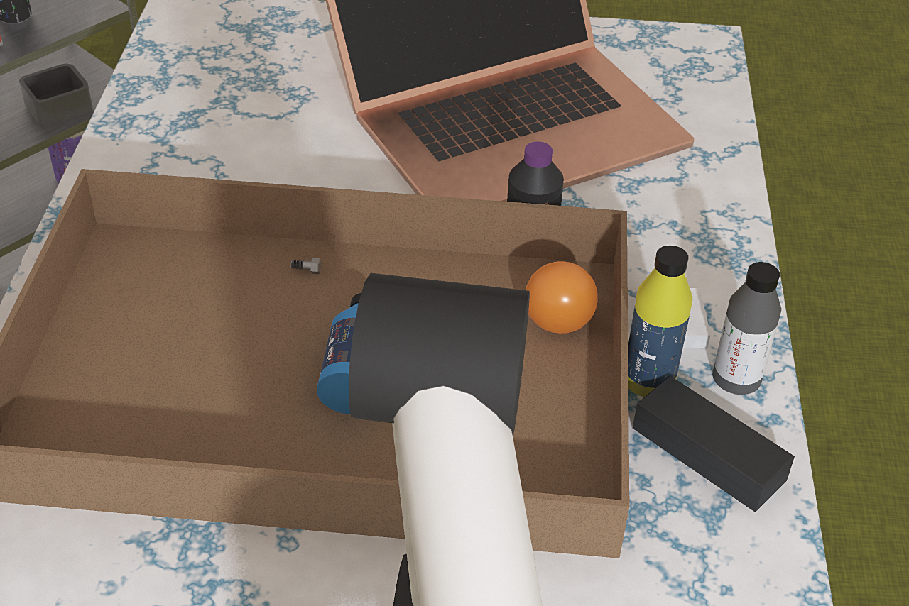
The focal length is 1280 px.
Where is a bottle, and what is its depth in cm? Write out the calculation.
Position in the image: (748, 331)
Edge pixels: (724, 321), (774, 334)
Span in pixels = √((774 - 724)² + (334 - 321)²) = 52 px
Actual span ≈ 4.8 cm
Depth = focal length × actual span / span in pixels = 1280 × 4.8 / 52 = 118.2 cm
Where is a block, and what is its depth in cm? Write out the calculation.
Position in the image: (713, 443)
Edge pixels: (644, 397), (779, 487)
Span in pixels = √((779 - 644)² + (487 - 397)²) = 162 px
Actual span ≈ 15.0 cm
Depth = focal length × actual span / span in pixels = 1280 × 15.0 / 162 = 118.5 cm
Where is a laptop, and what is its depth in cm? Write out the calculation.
Position in the image: (492, 92)
Edge pixels: (351, 100), (653, 100)
Span in pixels = 653 - 351 = 302 px
Actual span ≈ 38.7 cm
Depth = focal length × actual span / span in pixels = 1280 × 38.7 / 302 = 164.0 cm
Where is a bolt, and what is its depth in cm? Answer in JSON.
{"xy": [307, 265], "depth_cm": 139.9}
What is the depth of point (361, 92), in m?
1.61
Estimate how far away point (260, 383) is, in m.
1.28
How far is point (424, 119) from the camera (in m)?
1.60
